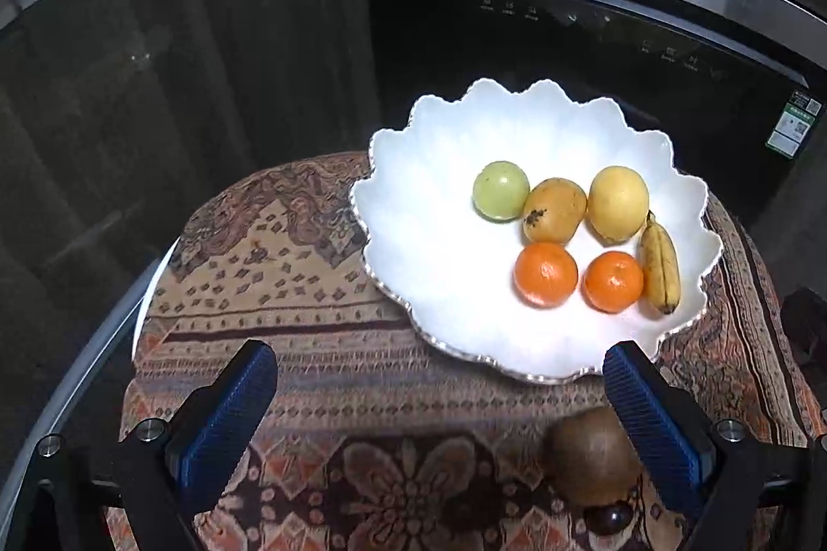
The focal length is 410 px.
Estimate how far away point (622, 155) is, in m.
0.360
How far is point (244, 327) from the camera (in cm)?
29.5
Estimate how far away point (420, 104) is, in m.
0.358
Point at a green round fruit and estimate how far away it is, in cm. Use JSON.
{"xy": [502, 188], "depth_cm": 33.0}
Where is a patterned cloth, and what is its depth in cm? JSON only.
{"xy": [386, 504], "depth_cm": 21.8}
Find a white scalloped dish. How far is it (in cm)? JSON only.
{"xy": [431, 252], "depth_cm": 32.5}
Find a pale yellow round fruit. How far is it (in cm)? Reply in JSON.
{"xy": [618, 200], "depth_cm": 31.0}
